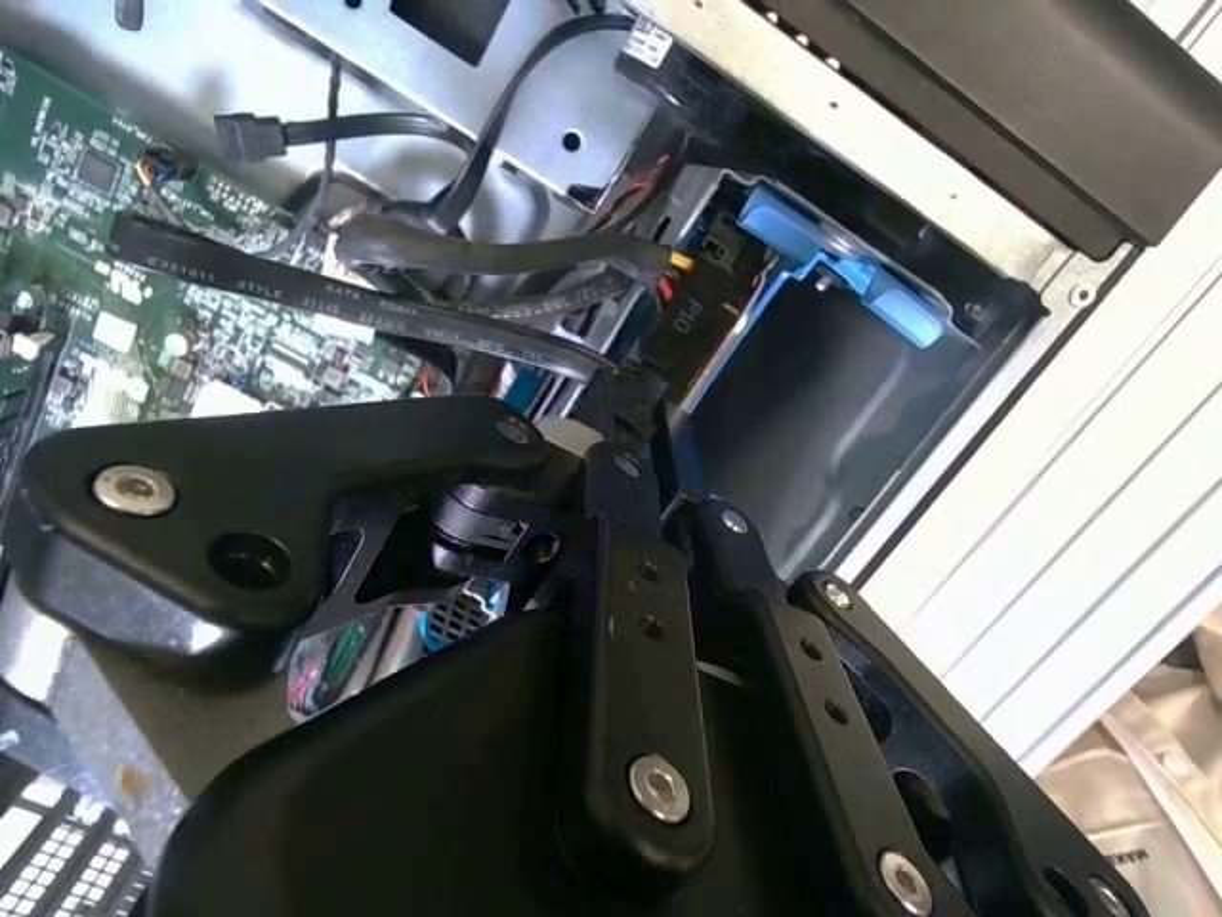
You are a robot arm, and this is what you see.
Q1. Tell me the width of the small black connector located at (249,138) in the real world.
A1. 20 millimetres

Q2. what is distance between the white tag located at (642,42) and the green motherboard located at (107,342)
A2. 241 millimetres

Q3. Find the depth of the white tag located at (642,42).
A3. 153 millimetres

